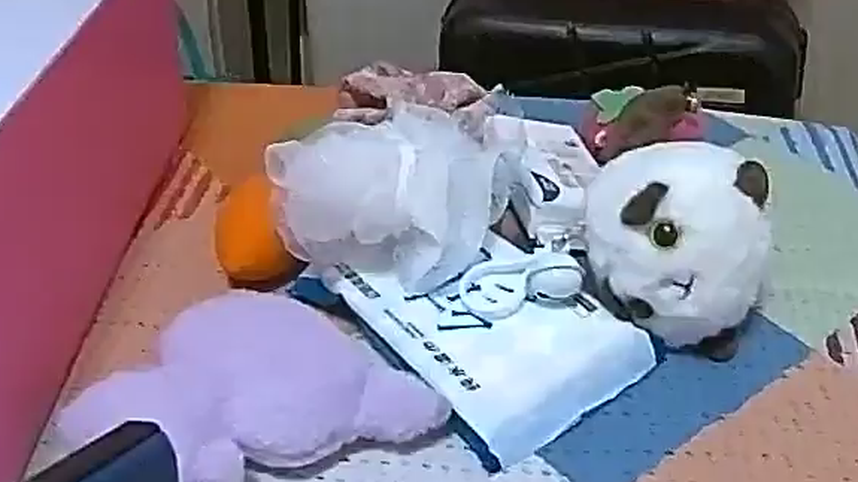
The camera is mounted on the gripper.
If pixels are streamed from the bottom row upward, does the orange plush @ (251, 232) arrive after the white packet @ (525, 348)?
Yes.
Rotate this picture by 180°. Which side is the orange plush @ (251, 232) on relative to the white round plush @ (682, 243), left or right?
Right.
